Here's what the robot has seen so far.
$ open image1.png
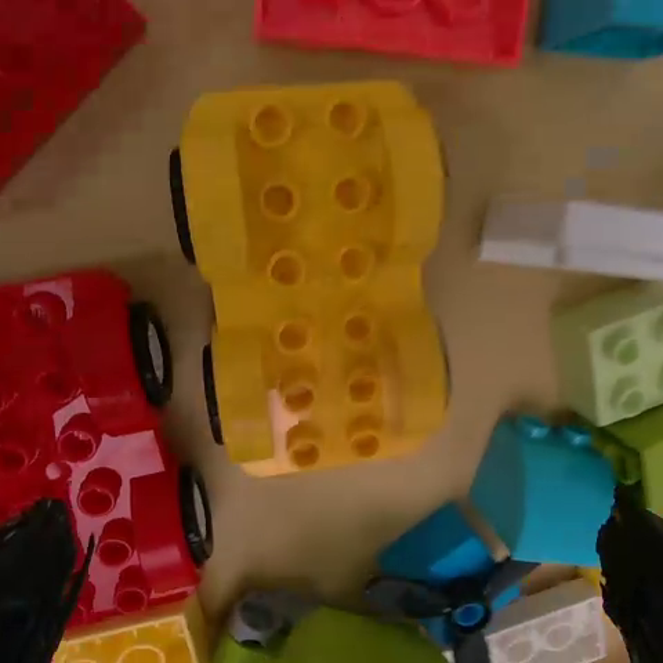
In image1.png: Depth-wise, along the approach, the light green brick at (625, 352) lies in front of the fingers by 67 mm.
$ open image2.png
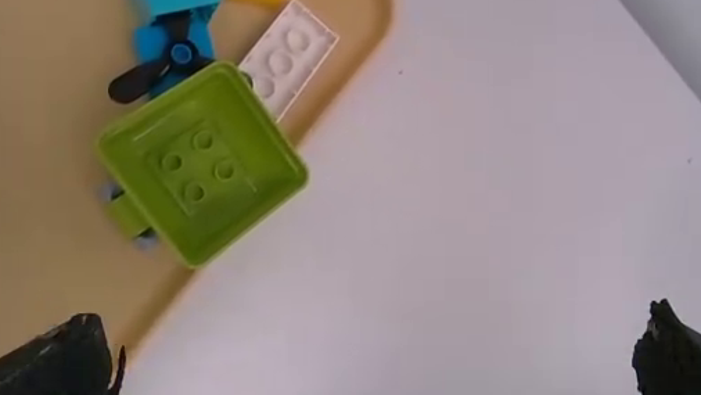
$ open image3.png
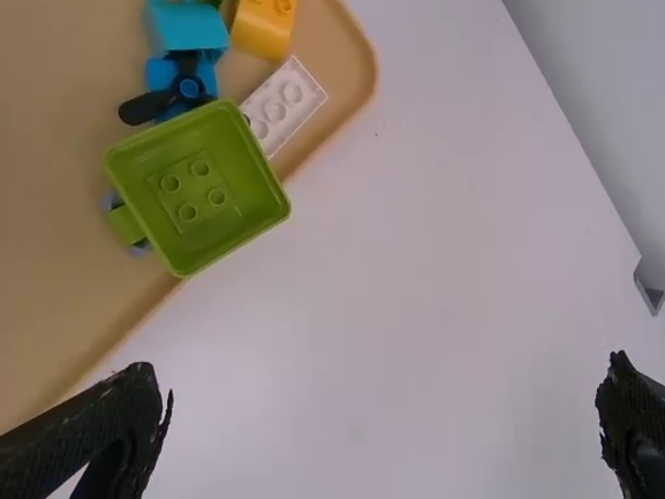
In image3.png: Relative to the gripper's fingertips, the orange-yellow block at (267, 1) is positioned 61 mm left, 76 mm up and 212 mm forward.
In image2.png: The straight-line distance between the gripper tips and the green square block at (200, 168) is 164 mm.
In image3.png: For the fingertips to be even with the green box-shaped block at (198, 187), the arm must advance 141 mm.
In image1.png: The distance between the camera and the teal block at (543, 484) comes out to 162 mm.
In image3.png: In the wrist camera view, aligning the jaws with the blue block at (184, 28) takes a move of 94 mm left and 64 mm up.
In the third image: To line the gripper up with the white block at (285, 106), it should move 54 mm left and 20 mm up.
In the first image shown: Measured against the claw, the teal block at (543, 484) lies right.
